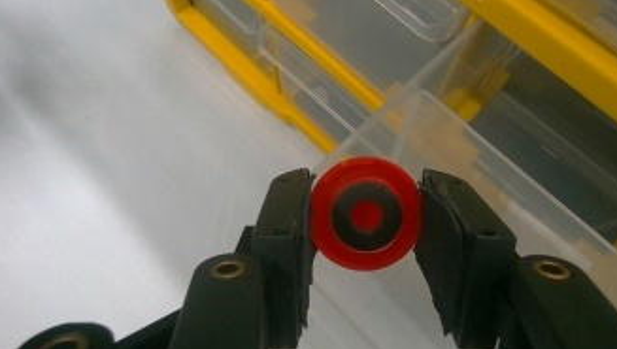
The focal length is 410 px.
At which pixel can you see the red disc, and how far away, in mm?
(365, 216), 89 mm

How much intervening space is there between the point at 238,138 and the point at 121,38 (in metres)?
0.151

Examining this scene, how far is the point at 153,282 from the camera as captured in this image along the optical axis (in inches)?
11.96

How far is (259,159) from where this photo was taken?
0.340 meters

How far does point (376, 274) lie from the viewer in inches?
11.85

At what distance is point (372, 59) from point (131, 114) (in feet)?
0.781

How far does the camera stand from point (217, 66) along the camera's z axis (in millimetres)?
375

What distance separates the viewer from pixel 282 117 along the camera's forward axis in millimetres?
338

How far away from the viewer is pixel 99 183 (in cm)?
33.4

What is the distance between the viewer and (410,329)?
0.286 metres

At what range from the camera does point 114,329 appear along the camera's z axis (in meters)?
0.291

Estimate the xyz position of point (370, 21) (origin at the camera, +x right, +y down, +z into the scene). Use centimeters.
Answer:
(2.8, -6.8, 18.4)

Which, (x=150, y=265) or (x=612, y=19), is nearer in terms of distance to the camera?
(x=612, y=19)

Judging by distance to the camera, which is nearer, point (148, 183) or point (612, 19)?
point (612, 19)

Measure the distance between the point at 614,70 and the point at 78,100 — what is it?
38.0 centimetres

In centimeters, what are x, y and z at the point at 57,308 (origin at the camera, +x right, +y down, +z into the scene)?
(-17.8, 9.6, 29.8)

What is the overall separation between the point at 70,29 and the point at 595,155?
428 mm

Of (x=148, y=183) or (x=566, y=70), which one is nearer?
(x=566, y=70)
